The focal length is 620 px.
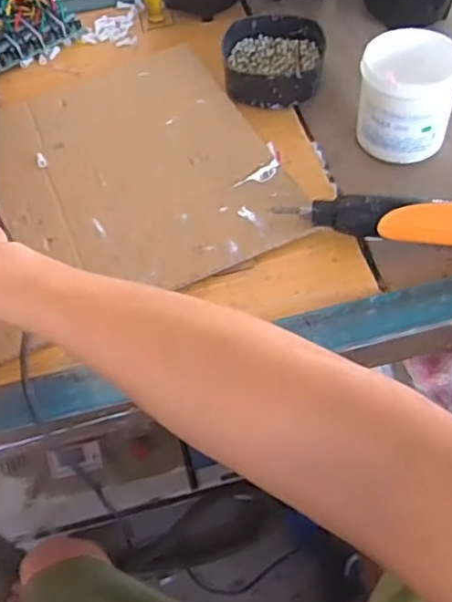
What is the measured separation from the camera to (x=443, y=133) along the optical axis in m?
0.630

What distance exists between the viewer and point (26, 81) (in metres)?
0.758

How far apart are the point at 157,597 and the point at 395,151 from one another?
507 mm

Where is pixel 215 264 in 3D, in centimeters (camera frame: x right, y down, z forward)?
(-1.2, -3.8, 58.1)

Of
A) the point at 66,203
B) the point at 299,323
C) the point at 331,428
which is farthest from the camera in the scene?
the point at 66,203

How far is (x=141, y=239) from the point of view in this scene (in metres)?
0.600

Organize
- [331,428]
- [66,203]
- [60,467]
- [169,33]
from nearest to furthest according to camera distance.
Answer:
[331,428], [66,203], [169,33], [60,467]

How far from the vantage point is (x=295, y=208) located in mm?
588

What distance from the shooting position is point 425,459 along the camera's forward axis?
0.264 m

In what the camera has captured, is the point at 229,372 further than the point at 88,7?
No

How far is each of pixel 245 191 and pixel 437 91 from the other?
21.2cm

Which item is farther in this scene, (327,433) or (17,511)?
(17,511)

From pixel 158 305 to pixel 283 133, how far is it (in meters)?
0.409

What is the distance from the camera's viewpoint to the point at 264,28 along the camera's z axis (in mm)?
731

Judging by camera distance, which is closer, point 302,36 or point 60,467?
point 302,36

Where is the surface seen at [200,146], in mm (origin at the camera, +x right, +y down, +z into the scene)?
(-30, -175, 661)

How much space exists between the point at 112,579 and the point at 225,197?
393mm

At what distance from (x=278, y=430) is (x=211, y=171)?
0.402 meters

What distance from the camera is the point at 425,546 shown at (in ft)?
0.857

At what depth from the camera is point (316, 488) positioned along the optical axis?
0.293m

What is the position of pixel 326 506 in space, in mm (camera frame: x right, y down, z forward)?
(44, 90, 294)

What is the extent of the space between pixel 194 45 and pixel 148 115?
159mm

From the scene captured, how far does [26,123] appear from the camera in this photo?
70.1 centimetres
